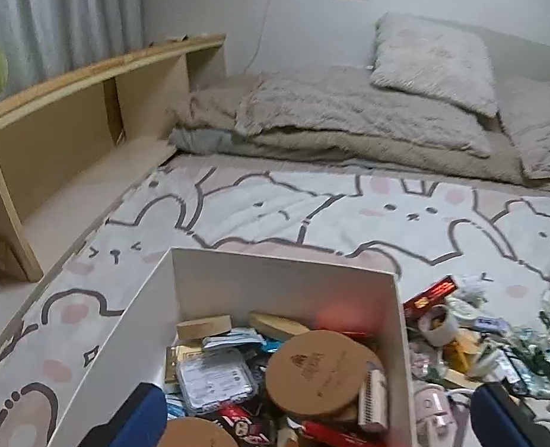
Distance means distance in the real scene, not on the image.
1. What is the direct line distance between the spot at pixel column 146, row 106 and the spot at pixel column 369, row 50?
0.757 m
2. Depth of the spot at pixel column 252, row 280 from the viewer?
0.415 m
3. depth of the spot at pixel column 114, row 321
0.456 m
